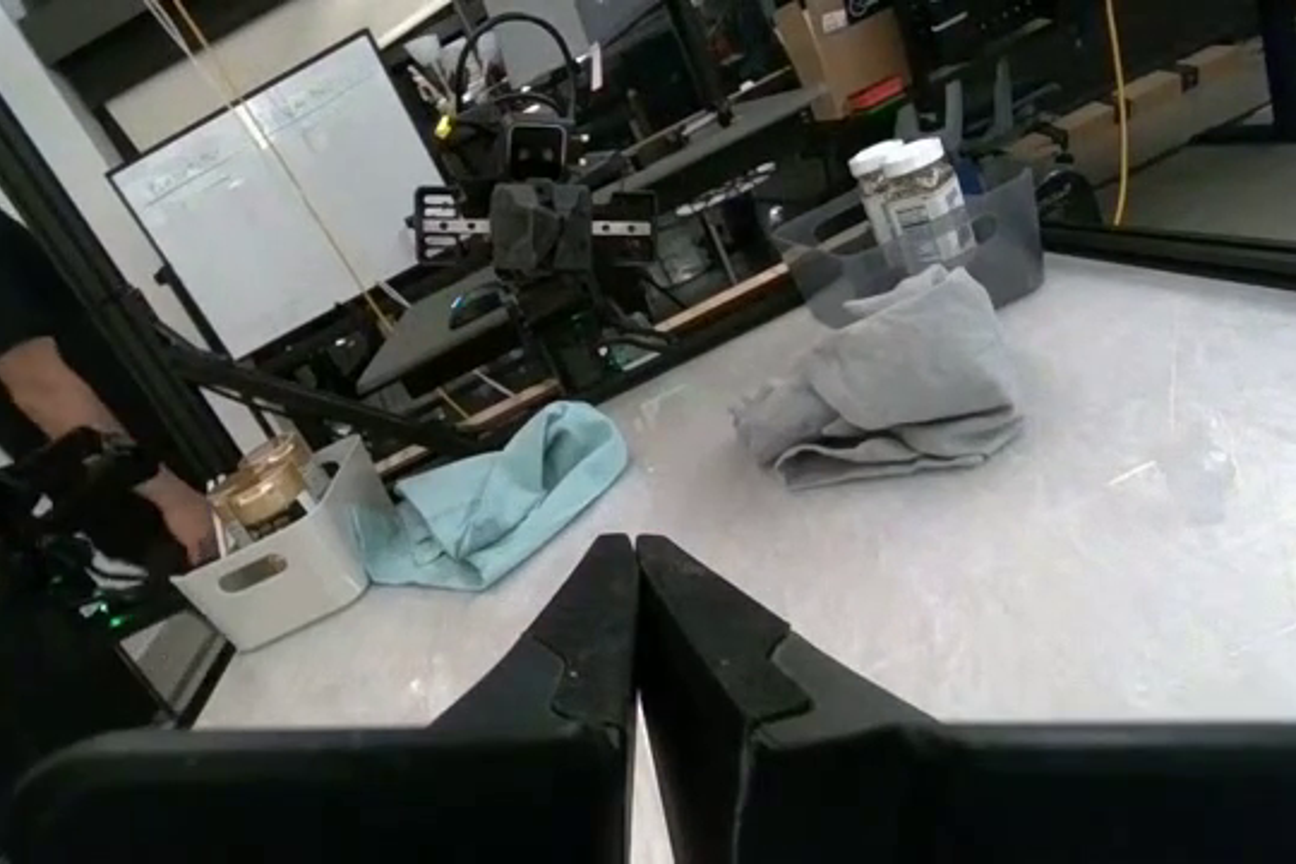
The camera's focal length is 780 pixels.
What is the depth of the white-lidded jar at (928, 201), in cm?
60.3
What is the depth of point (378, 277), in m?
3.462
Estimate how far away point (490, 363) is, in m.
1.133
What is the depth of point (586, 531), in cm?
54.0
